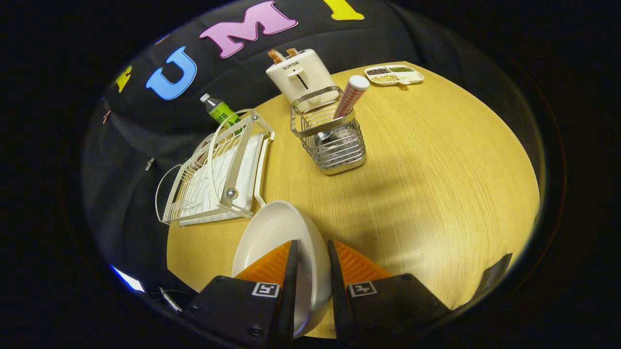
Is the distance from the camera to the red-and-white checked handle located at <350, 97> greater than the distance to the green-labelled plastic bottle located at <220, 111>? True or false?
False
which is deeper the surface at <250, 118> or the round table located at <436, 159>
Between the round table located at <436, 159> and the surface at <250, 118>, the one that lies farther from the camera is the surface at <250, 118>.
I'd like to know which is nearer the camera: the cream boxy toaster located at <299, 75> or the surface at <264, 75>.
Measured from the camera, the closer of the cream boxy toaster located at <299, 75> and the surface at <264, 75> is the cream boxy toaster located at <299, 75>.
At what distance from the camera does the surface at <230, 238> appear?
From the viewpoint of this photo, the surface at <230, 238> is 24.5 cm away.
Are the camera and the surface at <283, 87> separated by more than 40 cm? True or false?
False
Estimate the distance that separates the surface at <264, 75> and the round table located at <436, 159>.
As the crow flies, the surface at <264, 75> to the round table located at <436, 159> is 68.5 cm.
